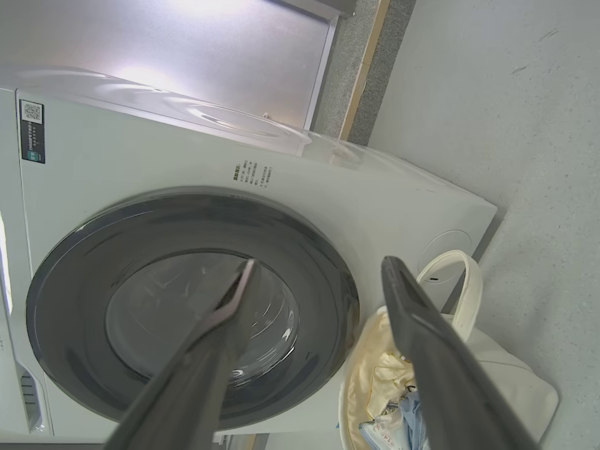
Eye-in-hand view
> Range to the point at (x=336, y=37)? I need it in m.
1.183m
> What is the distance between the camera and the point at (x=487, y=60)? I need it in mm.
641mm
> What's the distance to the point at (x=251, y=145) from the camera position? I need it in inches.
15.6in
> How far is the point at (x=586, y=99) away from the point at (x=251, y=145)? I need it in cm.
52.0cm
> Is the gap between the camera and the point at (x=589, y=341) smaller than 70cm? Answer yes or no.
Yes
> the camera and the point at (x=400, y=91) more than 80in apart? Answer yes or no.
No
